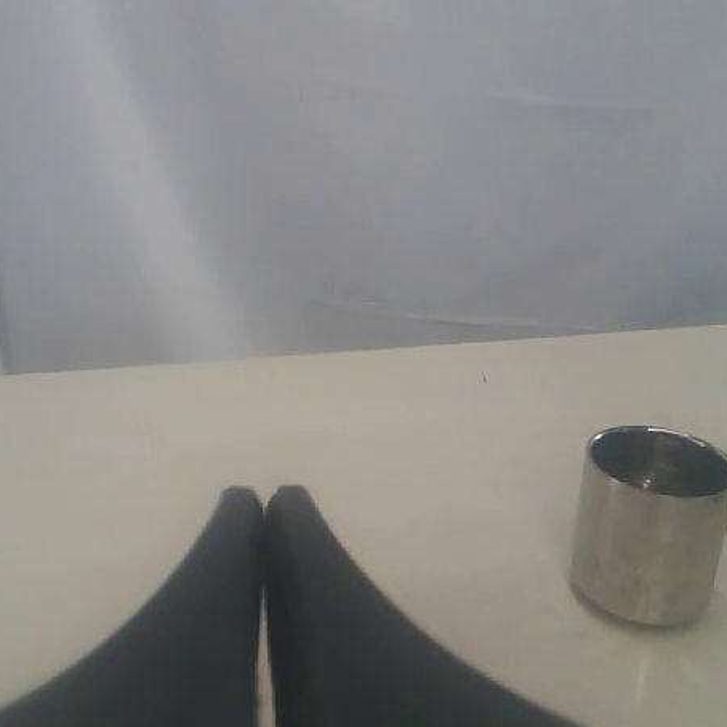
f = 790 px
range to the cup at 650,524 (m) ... 0.400
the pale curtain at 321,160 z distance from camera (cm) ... 84.4
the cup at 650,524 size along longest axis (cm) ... 10.8
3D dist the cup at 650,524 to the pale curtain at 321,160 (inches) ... 21.5
